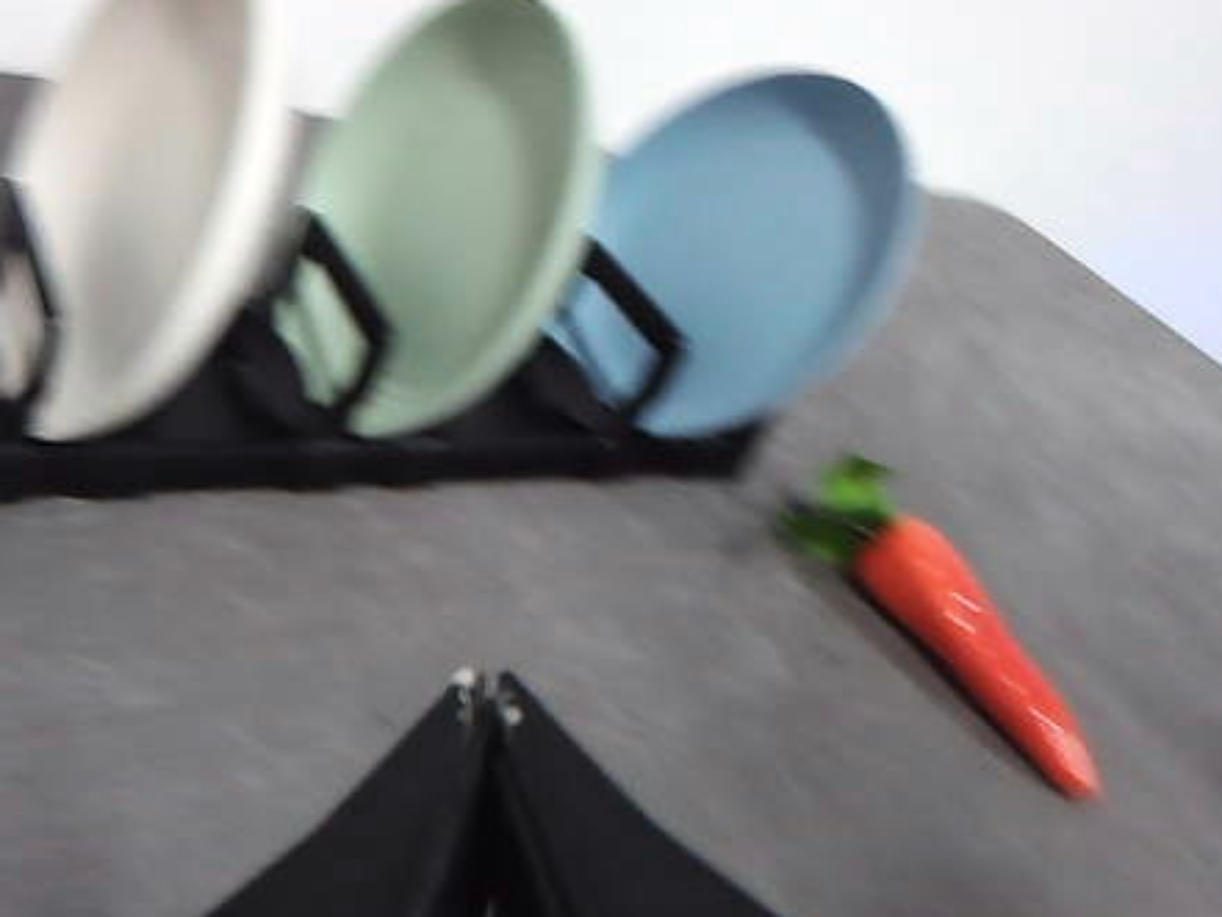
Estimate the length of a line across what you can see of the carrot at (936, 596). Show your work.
True size ≈ 15.3 cm
Edges: (821, 491), (1080, 729)
Apparent size = sqrt((1080 - 821)^2 + (729 - 491)^2) = 352 px
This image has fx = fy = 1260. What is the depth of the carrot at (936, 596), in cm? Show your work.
Depth = focal length * true size / apparent size = 1260 * 15.3 / 352 = 54.8 cm
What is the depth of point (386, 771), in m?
0.11
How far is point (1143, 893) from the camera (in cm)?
48.7
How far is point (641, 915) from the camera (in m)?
0.08
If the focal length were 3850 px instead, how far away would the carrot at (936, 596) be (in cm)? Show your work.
Depth = focal length * true size / apparent size = 3850 * 15.3 / 352 = 167.3 cm
